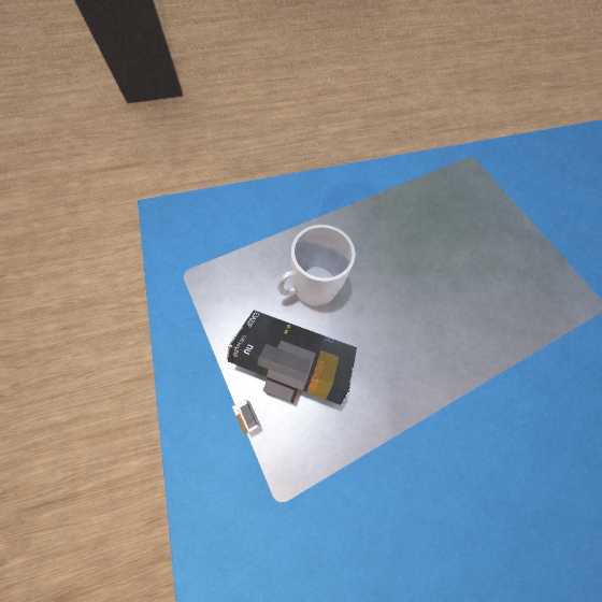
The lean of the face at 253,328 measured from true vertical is 56°.
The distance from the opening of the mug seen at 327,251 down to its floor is 4 inches.
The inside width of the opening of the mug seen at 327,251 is 3 inches.
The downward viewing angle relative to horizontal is 69°.
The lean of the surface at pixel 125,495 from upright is 90°.
